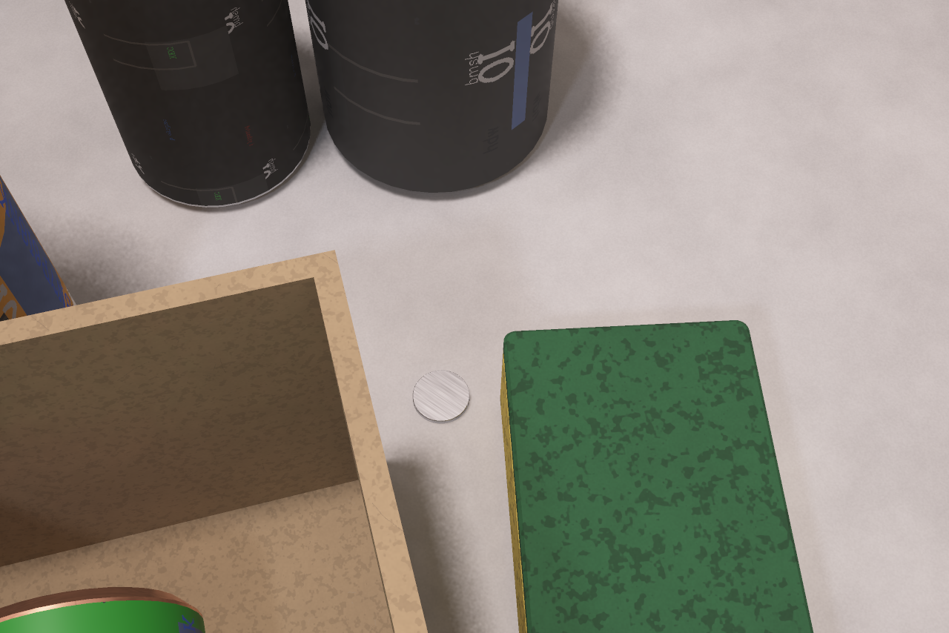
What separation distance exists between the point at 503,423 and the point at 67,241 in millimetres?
168

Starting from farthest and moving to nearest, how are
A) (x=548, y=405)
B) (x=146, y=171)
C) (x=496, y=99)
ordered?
(x=146, y=171), (x=496, y=99), (x=548, y=405)

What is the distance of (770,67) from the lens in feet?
1.42

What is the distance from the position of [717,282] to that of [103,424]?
0.688ft

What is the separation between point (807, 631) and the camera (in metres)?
0.28

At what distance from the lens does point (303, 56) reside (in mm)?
433

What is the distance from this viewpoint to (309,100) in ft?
1.38

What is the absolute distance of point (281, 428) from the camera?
29.9cm

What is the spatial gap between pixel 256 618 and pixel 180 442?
2.51 inches

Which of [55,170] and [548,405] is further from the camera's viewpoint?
[55,170]

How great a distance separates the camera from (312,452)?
31.7 centimetres

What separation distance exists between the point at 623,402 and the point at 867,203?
0.479 feet

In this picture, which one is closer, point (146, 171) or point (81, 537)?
point (81, 537)

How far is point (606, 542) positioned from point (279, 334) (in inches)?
4.08

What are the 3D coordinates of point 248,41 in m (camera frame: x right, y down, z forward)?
(-0.068, -0.083, 0.336)

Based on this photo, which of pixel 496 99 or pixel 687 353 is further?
pixel 496 99

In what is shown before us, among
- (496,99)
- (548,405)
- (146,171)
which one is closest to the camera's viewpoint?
(548,405)

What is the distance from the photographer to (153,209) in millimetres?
396

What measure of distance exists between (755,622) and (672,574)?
2.4cm

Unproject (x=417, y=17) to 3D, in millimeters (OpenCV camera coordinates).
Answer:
(-17, -86, 320)

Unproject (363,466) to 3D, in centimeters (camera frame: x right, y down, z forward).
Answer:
(-2.2, 3.0, 21.9)

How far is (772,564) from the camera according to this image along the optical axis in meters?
0.29

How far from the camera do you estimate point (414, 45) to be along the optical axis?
330 mm
